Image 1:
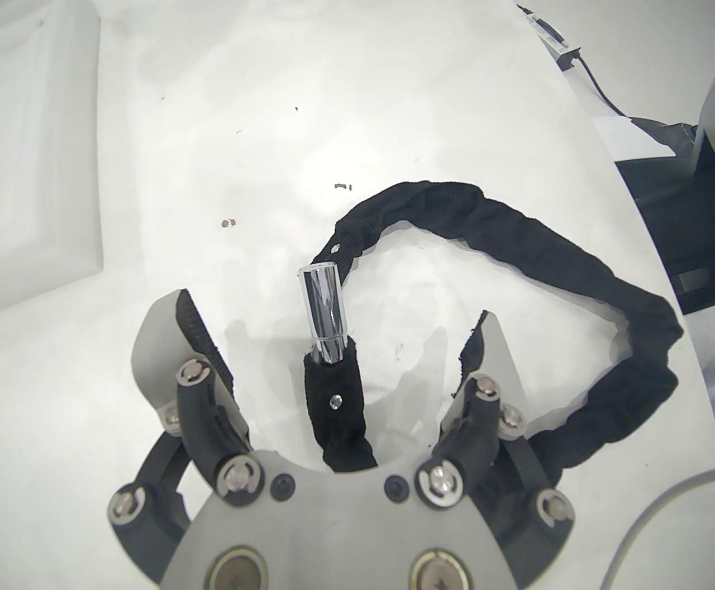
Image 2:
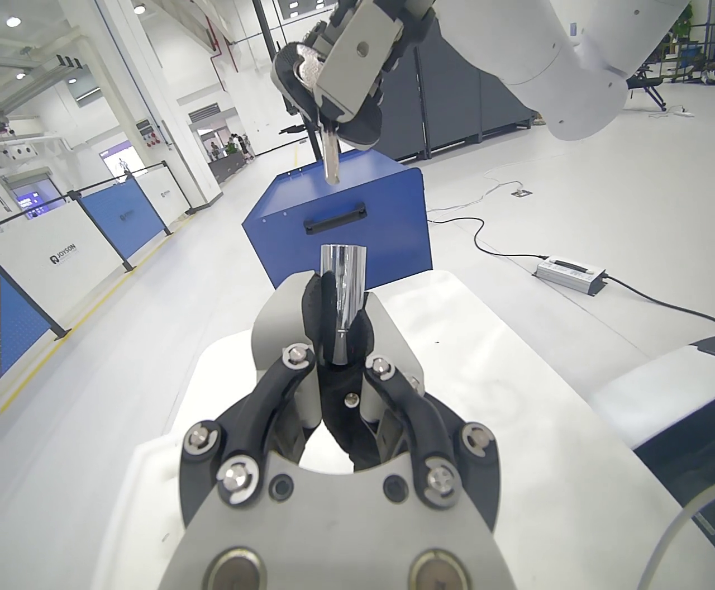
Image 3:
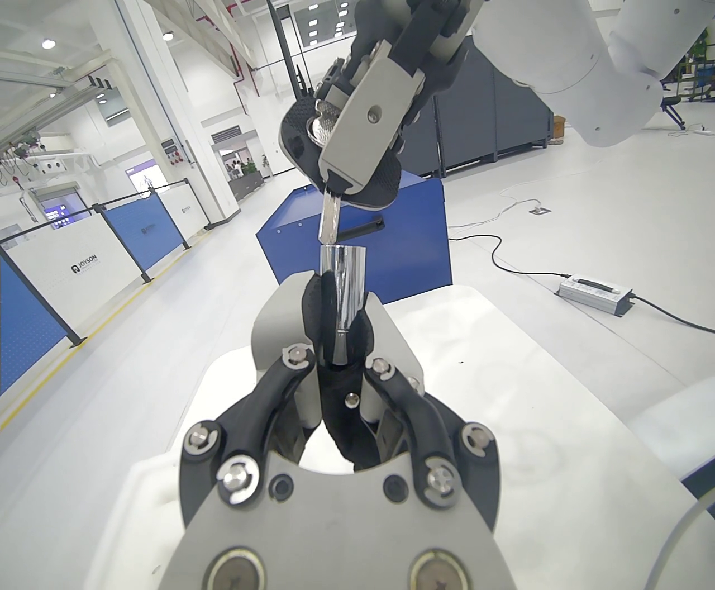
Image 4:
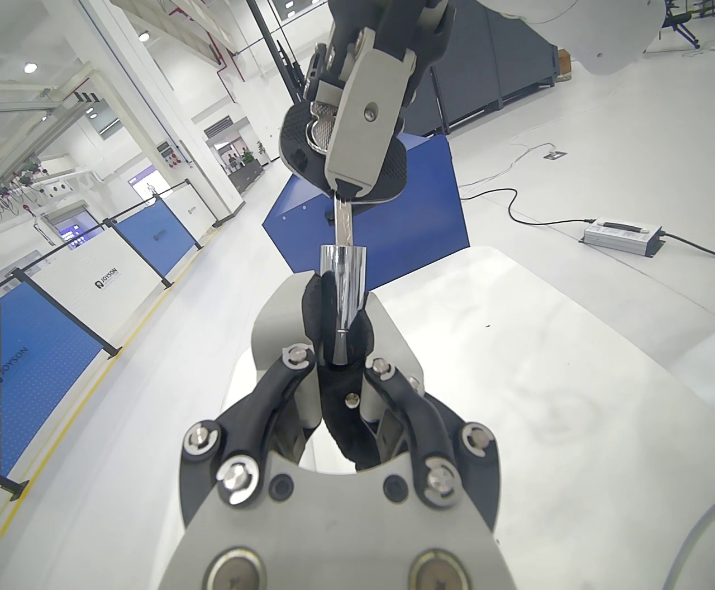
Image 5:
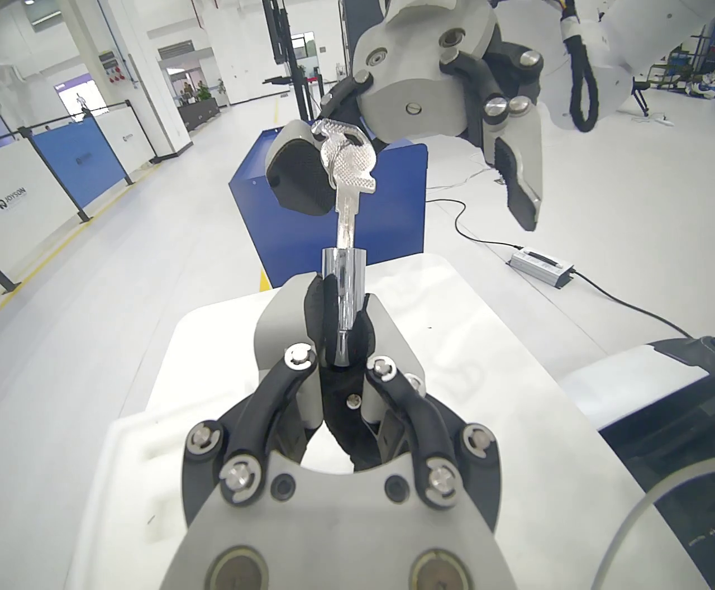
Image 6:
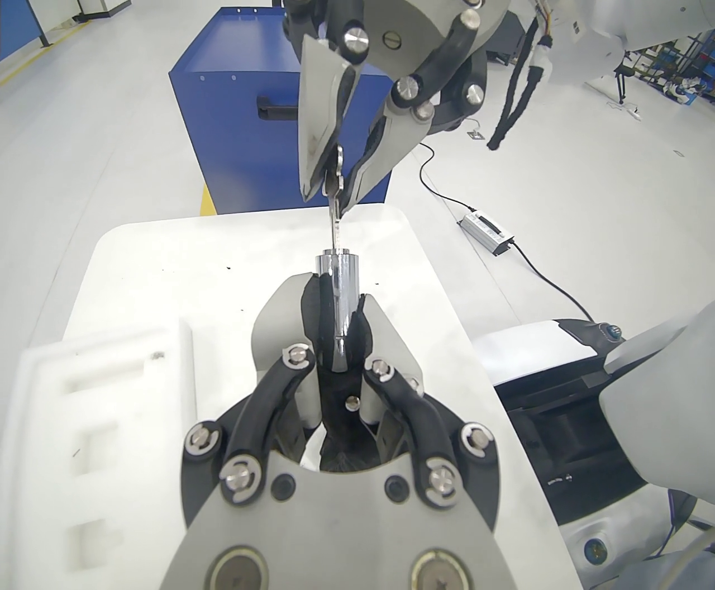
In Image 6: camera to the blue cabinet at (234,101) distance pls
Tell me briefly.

Close to 43.6 cm.

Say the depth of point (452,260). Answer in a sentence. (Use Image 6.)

The camera is 135.2 cm from point (452,260).

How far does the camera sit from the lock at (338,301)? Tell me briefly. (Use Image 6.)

Roughly 11.1 cm from the viewpoint.

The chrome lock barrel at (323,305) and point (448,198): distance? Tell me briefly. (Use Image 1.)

roughly 9.9 cm

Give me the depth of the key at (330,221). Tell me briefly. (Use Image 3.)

11.6 cm from the camera.

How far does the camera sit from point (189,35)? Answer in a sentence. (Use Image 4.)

It's 498.4 cm away.

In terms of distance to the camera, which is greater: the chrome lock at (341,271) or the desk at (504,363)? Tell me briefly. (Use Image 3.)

The desk, I'd say.

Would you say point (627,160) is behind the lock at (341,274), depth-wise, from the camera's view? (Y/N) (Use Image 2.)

Y.

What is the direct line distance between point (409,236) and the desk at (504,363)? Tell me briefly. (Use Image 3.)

Looks like 31.4 cm.

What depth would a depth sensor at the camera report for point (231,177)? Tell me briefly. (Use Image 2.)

Around 693.2 cm.

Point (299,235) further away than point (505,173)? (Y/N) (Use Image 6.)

N.

